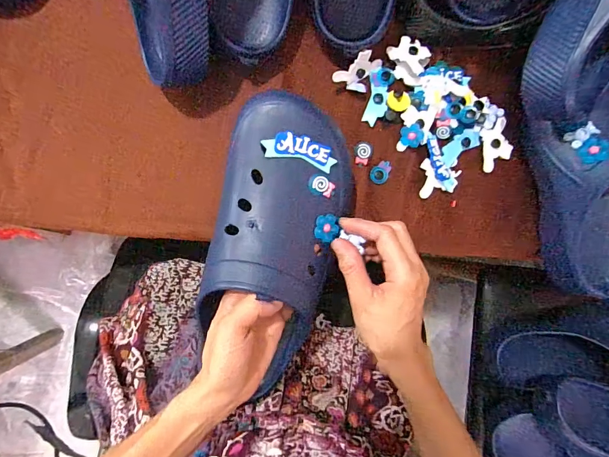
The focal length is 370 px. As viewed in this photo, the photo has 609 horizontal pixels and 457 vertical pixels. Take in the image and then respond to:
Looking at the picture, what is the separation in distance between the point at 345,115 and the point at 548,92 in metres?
0.185

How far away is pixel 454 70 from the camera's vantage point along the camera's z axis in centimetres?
40.1

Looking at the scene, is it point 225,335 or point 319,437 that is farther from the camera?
point 319,437

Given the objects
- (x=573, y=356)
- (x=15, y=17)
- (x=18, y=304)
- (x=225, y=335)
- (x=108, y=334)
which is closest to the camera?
(x=225, y=335)

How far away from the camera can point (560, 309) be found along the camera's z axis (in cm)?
55.4

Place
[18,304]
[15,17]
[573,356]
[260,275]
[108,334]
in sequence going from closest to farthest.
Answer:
[260,275] < [15,17] < [108,334] < [573,356] < [18,304]

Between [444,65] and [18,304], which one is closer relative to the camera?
[444,65]

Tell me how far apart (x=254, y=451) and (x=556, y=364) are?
0.483 metres

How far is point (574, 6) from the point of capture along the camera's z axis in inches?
11.89

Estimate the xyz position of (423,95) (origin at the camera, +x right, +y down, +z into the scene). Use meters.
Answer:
(0.126, -0.140, 0.391)

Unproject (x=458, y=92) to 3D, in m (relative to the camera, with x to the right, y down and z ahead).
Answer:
(0.163, -0.144, 0.390)

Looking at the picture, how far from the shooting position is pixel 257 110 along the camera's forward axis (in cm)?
31.2

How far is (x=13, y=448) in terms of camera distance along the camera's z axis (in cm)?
96.9

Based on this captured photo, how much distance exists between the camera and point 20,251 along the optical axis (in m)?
0.971

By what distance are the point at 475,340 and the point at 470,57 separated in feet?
1.522

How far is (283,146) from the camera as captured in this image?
0.303m

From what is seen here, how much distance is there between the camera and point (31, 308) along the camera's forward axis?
3.199 ft

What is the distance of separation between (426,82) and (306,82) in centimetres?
12.7

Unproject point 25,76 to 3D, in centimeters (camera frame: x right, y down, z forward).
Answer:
(-27.9, -15.2, 37.0)

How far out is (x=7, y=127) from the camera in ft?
1.190

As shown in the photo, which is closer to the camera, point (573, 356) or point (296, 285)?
point (296, 285)

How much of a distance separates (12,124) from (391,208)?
391 mm

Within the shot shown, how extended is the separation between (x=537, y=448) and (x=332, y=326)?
0.357 m
